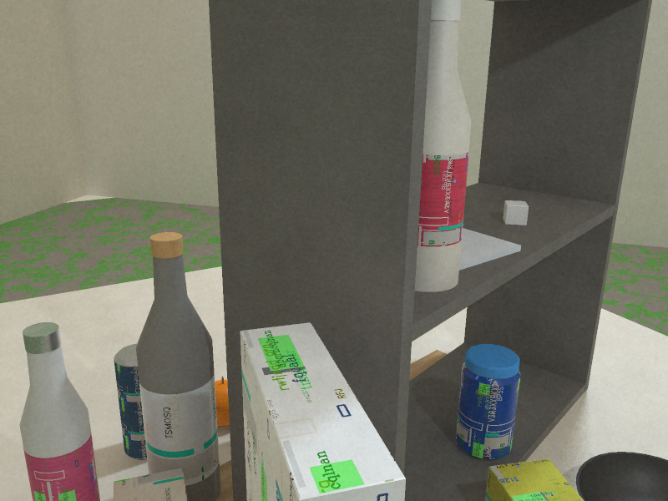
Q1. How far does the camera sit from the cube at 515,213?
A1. 27.7 inches

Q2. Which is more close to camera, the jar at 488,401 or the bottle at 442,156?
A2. the bottle

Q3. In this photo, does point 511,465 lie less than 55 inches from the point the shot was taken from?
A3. yes

